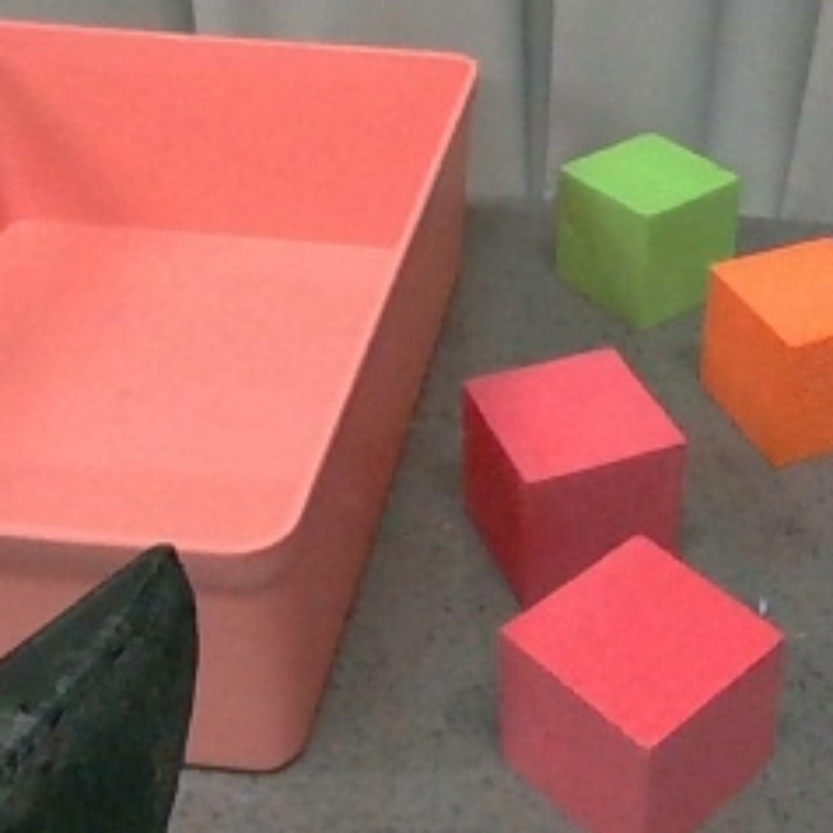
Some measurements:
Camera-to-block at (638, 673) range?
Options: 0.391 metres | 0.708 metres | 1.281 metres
0.391 metres
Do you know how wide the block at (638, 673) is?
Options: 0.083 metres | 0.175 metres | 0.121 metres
0.083 metres
